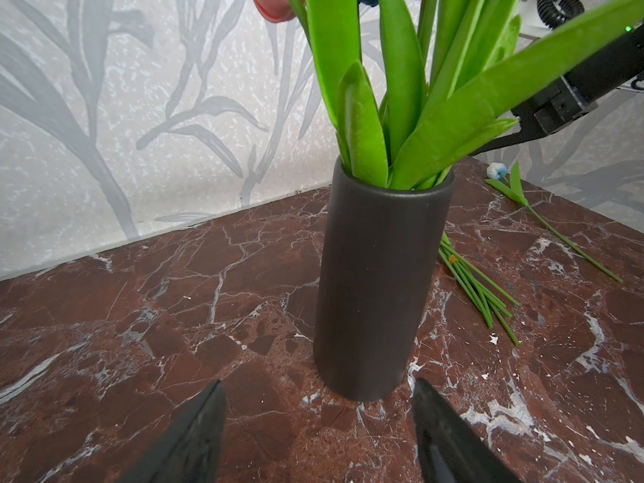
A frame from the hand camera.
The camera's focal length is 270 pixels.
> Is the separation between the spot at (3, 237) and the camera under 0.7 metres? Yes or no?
Yes
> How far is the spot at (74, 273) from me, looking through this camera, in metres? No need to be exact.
Close to 0.39 metres.
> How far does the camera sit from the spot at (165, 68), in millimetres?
Roughly 386 millimetres from the viewpoint.
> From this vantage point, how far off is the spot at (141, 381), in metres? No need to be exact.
Around 0.28 metres.
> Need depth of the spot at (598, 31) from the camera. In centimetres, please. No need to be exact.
I'd say 8 centimetres.
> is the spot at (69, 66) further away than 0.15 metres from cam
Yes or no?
Yes
